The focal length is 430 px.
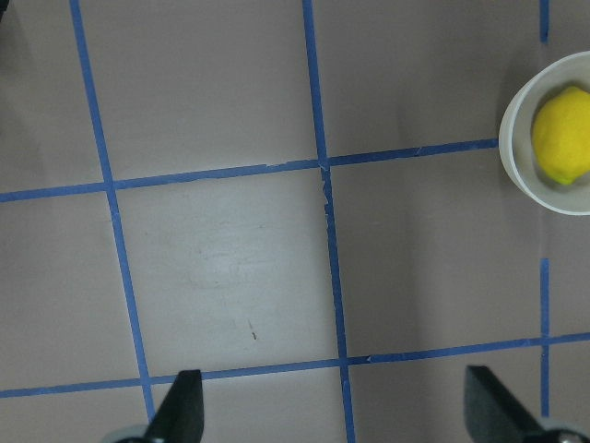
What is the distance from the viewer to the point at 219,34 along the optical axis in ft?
1.457

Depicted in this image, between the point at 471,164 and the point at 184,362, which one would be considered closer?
the point at 471,164

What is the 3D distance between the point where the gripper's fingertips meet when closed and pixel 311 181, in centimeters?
32.9

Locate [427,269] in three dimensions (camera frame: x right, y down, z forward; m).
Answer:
(0.149, 0.052, 0.491)

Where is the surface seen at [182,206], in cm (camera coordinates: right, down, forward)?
(-12.9, -1.9, 47.7)

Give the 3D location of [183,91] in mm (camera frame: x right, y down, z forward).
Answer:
(-121, -140, 455)

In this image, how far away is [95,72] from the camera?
451 millimetres

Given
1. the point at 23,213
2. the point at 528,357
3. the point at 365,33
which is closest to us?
the point at 365,33

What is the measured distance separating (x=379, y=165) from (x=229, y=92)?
18.0 cm

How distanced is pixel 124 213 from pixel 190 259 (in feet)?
0.291

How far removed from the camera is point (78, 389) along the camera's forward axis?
1.700 feet

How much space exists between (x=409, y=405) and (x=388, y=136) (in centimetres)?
32.5

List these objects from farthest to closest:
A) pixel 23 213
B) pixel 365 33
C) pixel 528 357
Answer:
pixel 528 357 → pixel 23 213 → pixel 365 33

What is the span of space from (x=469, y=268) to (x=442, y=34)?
256 millimetres

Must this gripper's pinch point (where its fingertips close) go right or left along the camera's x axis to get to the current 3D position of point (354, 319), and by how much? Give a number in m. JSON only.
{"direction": "right", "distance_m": 0.054}

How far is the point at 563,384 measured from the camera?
51.8cm

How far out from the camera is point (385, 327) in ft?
1.652

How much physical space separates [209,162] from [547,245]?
0.392 metres

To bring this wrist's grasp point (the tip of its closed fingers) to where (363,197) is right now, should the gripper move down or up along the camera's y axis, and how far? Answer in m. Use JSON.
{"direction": "up", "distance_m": 0.087}

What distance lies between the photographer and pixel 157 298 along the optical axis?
1.631ft

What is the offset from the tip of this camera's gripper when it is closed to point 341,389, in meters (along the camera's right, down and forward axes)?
(0.041, 0.143, 0.358)

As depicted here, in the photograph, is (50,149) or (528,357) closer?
(50,149)

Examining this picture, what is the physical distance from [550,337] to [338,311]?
0.835 feet

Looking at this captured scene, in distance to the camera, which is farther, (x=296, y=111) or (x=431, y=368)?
(x=431, y=368)

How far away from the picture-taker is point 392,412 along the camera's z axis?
1.719 ft

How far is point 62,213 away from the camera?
47.8cm

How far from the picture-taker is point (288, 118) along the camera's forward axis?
0.460 meters
